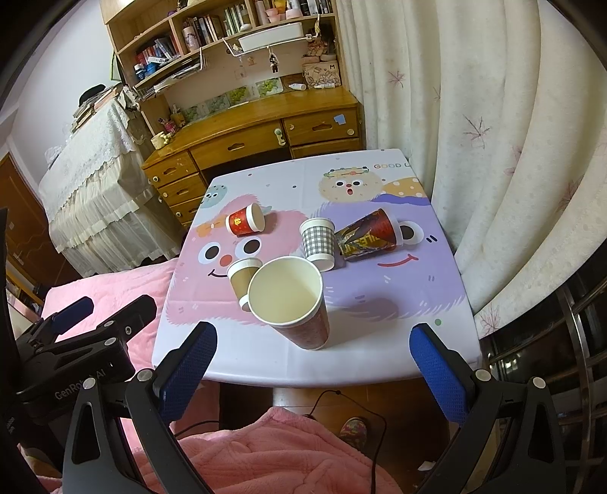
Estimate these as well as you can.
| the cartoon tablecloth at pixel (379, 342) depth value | 37.2 cm. |
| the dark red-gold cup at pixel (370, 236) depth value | 42.3 cm. |
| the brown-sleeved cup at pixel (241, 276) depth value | 42.7 cm. |
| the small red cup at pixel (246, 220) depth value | 53.0 cm. |
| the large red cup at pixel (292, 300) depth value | 29.7 cm. |
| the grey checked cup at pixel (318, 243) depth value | 43.9 cm. |
